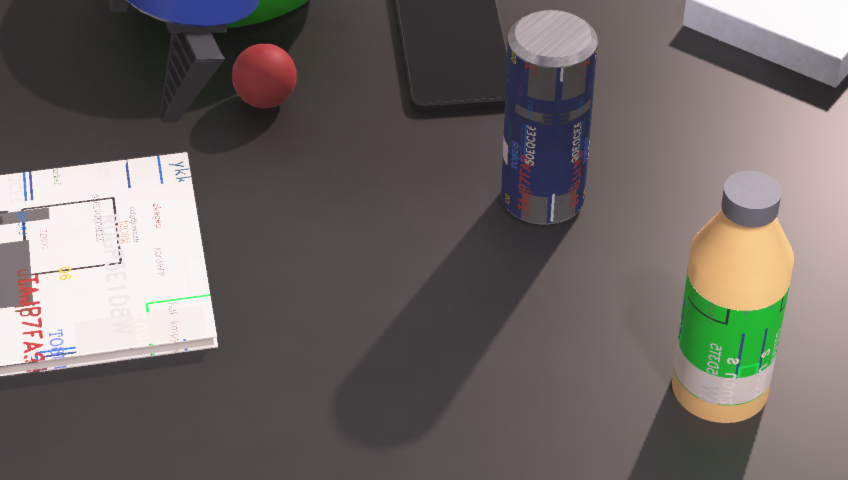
How far does the bottle @ (734, 303) lie from the point of view of this shot? Tell me briefly. It's about 1030 mm away.
What distance is the ball @ (264, 75) from the camera at? Tell me briefly. Roughly 1264 mm.
Estimate the true distance between point (34, 186) and the bottle @ (734, 303). Tell me briefly. About 461 mm, straight-line.
